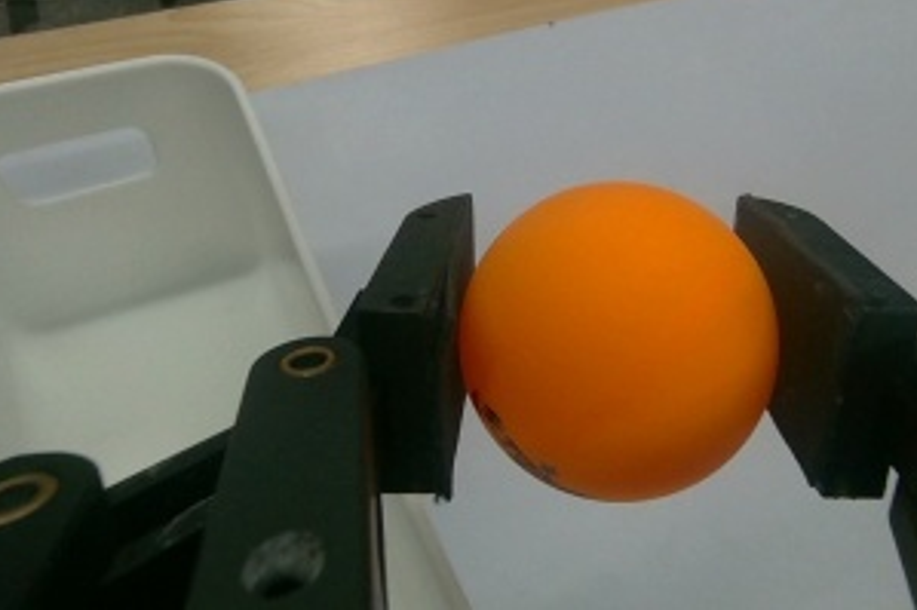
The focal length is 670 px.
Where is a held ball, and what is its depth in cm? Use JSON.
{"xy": [621, 338], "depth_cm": 7.9}
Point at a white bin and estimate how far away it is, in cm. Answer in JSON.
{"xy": [84, 274], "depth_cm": 23.0}
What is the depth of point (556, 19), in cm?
42.5
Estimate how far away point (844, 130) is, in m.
0.369
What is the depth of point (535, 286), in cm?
8.4
